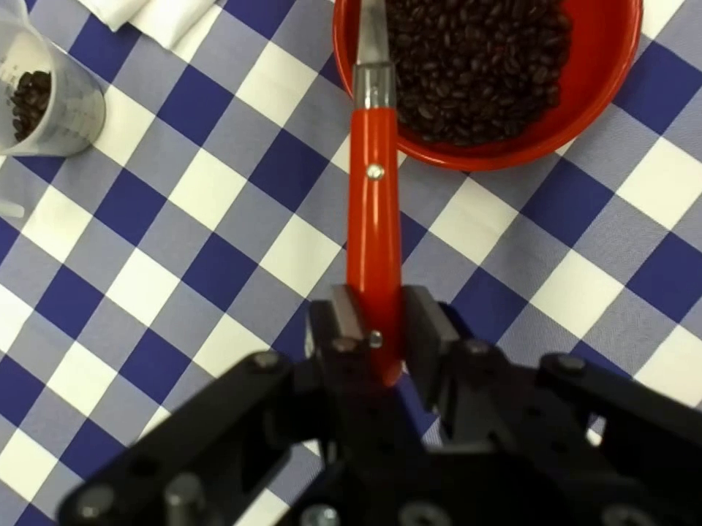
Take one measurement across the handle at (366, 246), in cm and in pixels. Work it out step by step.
Physical span ≈ 1.6 cm
Opposite edges: (347, 247), (400, 246)
Span in pixels = √((400 − 347)² + (247 − 246)²) = 53 px
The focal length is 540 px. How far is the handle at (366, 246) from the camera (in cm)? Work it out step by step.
Depth = focal length × physical span ÷ span in pixels = 540 × 1.6 ÷ 53 = 16.3 cm
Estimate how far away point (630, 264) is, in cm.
34.3
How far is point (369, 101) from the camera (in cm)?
16.8
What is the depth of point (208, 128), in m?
0.378
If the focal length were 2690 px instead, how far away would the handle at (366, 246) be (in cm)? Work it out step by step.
Depth = focal length × physical span ÷ span in pixels = 2690 × 1.6 ÷ 53 = 81.2 cm
